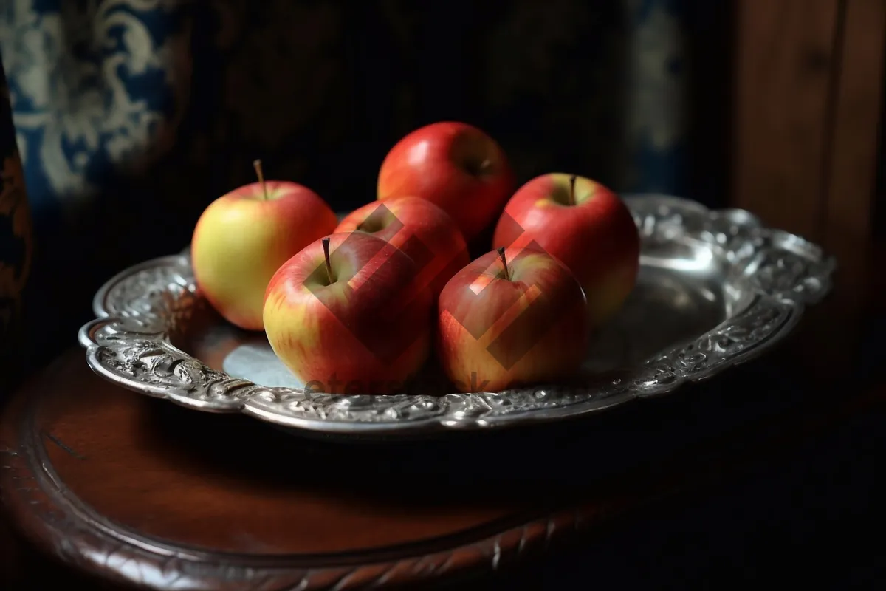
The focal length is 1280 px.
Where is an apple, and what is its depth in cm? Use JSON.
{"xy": [252, 244], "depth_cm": 63.1}
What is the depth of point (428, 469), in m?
0.557
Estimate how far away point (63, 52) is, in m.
0.700
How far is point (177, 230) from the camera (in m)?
0.769
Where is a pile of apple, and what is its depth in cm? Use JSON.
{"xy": [421, 267], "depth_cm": 58.3}
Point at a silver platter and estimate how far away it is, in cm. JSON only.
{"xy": [626, 360], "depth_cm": 62.4}
